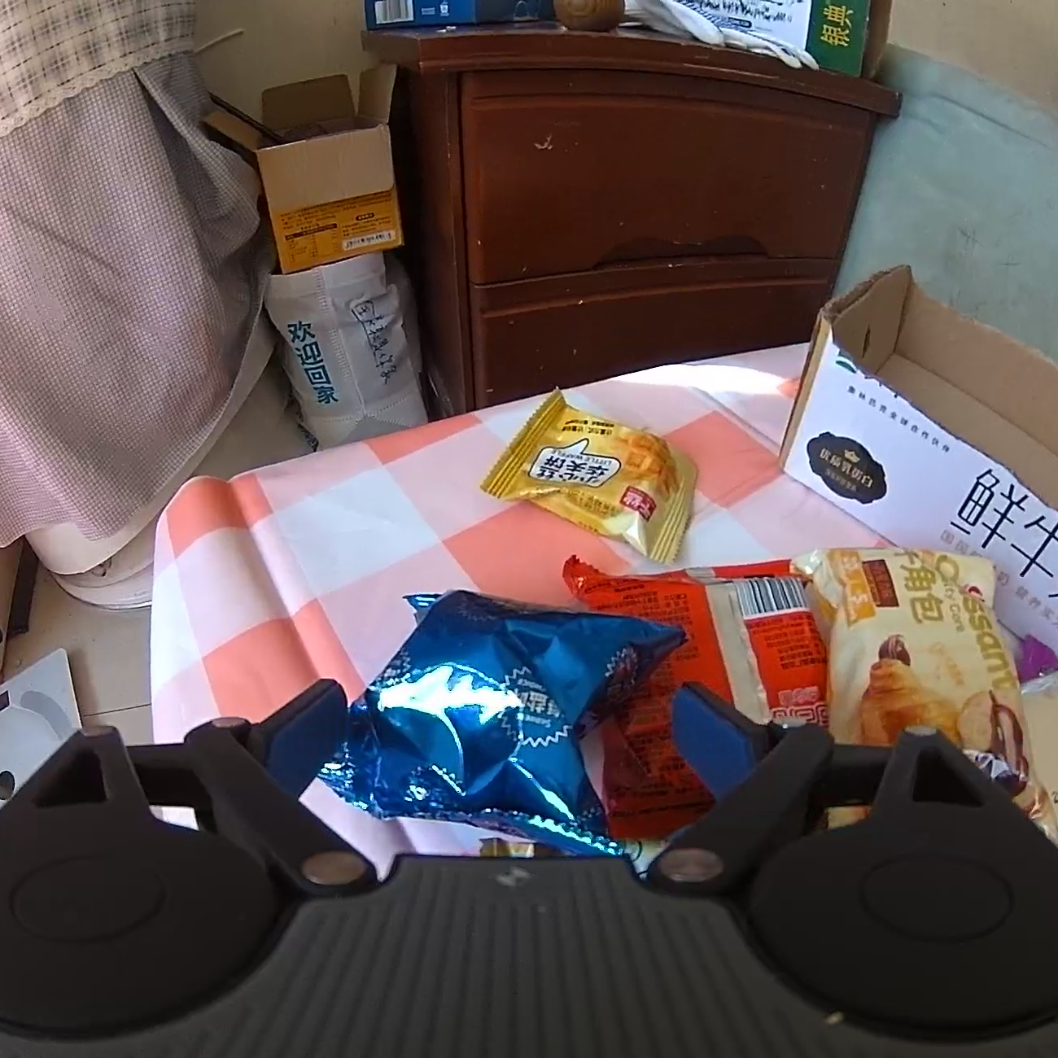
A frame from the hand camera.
Taking the camera as the origin, where is the yellow packet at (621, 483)? Express it as x, y, z in millimetres along x right, y down, z forward.

45, -26, 245

